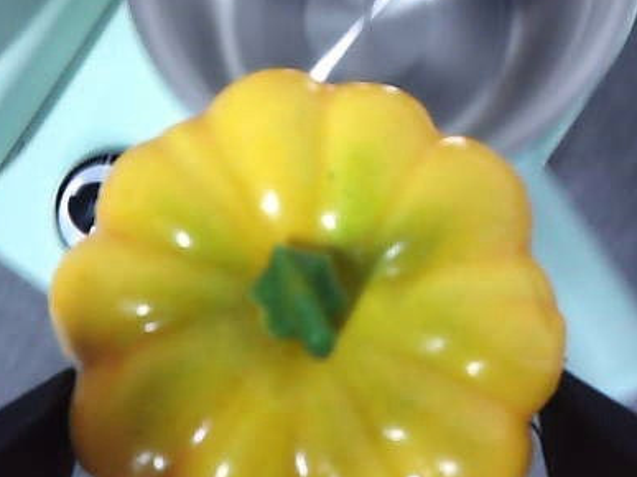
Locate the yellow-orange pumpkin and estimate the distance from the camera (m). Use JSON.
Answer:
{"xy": [311, 331], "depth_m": 0.089}

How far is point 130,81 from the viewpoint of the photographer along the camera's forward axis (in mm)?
308

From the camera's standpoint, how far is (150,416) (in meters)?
0.093

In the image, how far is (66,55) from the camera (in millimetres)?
298

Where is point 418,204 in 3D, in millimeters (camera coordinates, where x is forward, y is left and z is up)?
(101, -14, 5)

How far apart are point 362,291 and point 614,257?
0.294 metres

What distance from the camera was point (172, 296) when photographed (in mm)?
97

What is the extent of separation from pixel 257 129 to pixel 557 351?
0.050 m

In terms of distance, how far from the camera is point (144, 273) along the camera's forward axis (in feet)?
0.318

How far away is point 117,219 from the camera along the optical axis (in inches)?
3.99

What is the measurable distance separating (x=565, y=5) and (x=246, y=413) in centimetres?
20.4

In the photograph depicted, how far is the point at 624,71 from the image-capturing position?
35.9cm

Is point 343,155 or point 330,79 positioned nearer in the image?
point 343,155

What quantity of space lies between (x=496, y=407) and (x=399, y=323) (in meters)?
0.016

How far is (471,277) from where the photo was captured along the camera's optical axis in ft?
0.323

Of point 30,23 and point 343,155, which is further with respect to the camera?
point 30,23

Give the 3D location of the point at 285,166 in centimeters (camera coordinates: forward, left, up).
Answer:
(10.1, 0.5, 1.0)

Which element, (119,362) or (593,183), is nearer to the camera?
(119,362)
